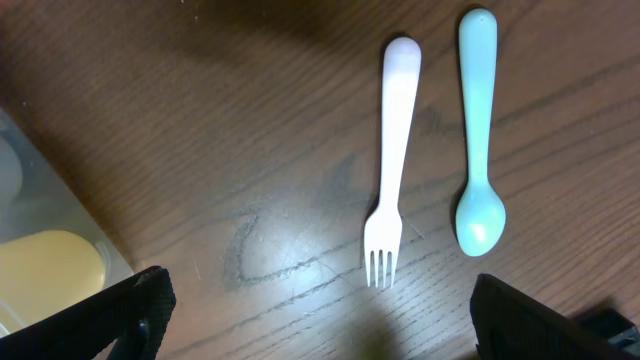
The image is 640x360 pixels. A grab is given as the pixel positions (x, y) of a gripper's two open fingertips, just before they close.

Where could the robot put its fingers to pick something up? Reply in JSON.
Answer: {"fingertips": [[362, 165], [416, 168]]}

